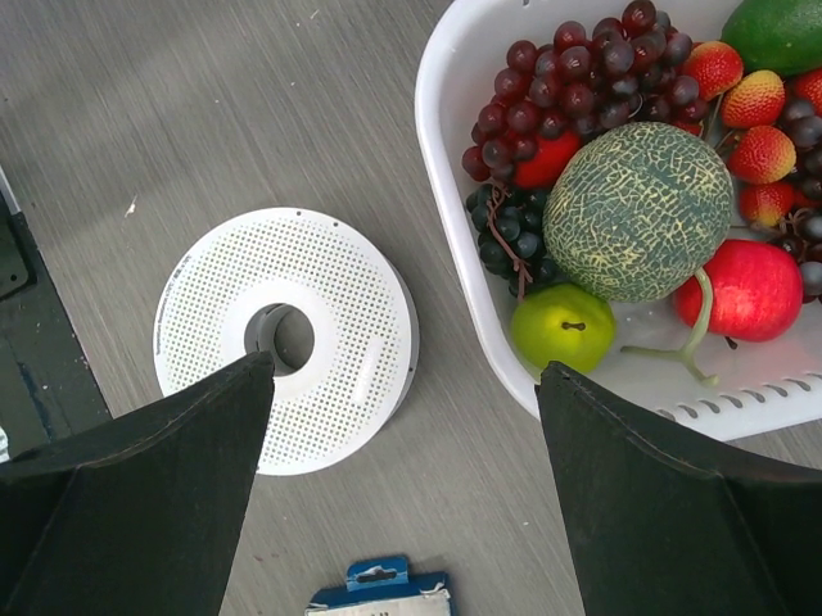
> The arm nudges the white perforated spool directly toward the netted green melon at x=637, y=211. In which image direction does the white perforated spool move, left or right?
right
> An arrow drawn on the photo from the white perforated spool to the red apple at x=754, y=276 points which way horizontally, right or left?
right
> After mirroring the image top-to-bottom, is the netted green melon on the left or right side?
right
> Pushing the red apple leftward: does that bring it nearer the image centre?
yes
